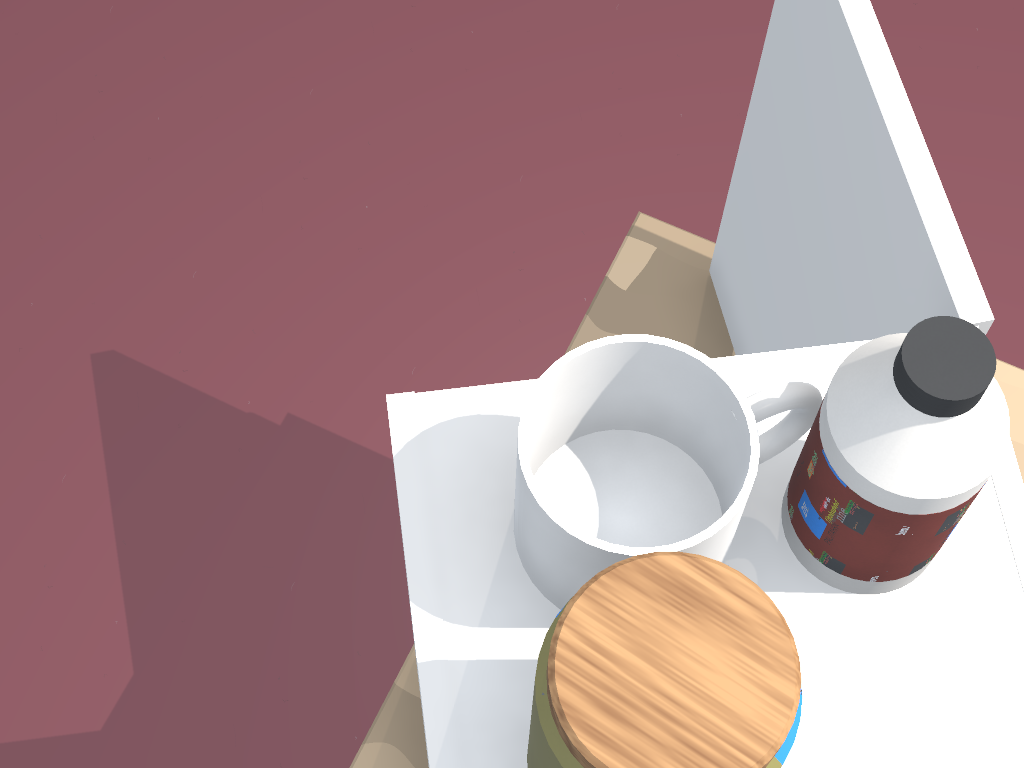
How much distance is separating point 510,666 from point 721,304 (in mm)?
512

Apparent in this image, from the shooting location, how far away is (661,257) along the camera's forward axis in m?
1.138

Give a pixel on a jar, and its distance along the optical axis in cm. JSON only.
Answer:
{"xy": [666, 671], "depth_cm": 51.7}

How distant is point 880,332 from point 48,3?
1493mm

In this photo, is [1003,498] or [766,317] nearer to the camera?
[1003,498]

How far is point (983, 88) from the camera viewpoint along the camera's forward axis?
2.023 metres

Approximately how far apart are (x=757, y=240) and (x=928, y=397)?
464 millimetres

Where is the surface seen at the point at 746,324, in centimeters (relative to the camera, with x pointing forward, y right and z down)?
(106.3, 14.4, -3.7)

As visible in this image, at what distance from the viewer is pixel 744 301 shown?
3.468ft

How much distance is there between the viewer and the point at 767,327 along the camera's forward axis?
3.334 feet

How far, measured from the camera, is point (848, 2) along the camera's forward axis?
78.4 centimetres

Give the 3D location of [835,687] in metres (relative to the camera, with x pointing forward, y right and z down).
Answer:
(0.646, 0.121, 0.113)

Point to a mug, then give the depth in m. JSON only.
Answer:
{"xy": [639, 457], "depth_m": 0.681}

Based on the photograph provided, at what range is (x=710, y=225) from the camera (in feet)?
6.351

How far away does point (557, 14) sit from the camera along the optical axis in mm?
2059

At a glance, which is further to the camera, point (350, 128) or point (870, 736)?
point (350, 128)

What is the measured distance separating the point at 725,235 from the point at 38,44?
3.989 ft

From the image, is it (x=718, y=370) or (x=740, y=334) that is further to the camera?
(x=740, y=334)

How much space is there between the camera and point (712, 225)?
1936 millimetres
